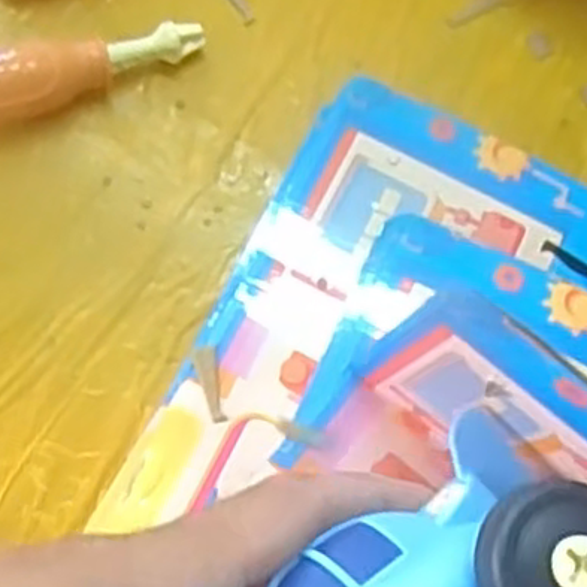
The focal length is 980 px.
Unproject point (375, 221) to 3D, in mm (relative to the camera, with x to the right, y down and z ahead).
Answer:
(27, -24, 345)

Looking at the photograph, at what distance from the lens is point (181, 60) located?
1.273ft

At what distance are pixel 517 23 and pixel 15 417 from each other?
0.818 feet

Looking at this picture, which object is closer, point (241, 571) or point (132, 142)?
point (241, 571)

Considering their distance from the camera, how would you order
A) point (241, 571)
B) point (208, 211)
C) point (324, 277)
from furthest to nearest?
1. point (208, 211)
2. point (324, 277)
3. point (241, 571)

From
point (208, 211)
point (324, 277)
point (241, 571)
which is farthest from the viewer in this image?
point (208, 211)

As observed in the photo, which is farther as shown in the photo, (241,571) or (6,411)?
(6,411)

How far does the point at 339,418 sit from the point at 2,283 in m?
0.142

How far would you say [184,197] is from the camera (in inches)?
14.74

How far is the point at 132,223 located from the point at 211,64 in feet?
0.237

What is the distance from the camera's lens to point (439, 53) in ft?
1.328

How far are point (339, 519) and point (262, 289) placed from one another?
0.116 meters

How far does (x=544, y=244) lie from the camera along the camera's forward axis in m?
0.351

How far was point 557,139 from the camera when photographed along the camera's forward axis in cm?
40.2

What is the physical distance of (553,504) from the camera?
0.723ft

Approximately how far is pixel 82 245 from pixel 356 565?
186 mm

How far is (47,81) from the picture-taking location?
357mm

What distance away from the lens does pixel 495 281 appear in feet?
1.054

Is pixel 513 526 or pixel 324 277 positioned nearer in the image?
pixel 513 526

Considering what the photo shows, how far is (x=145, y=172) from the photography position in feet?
1.231

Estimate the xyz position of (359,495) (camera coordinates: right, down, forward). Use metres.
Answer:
(0.016, 0.049, 0.238)

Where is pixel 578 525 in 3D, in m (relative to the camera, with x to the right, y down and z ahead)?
(0.062, 0.051, 0.219)

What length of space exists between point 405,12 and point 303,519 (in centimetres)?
24.7
